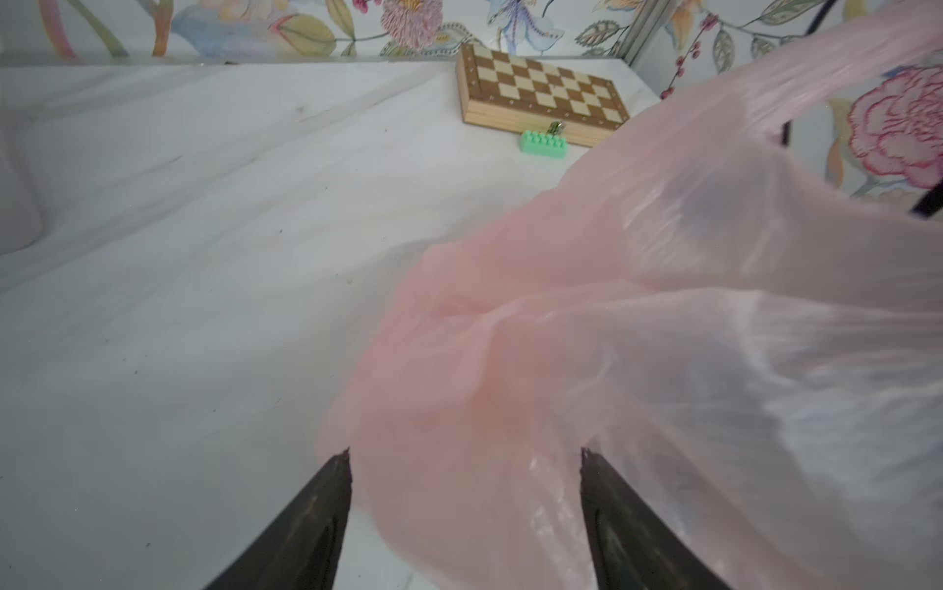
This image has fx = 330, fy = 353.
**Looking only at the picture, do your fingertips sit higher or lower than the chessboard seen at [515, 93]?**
Lower

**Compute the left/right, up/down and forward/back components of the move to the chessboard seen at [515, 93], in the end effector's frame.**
Right by 6.1 cm; up by 10.4 cm; forward by 40.9 cm

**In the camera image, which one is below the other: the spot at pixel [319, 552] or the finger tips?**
The spot at pixel [319, 552]

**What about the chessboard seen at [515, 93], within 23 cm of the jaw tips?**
Nope

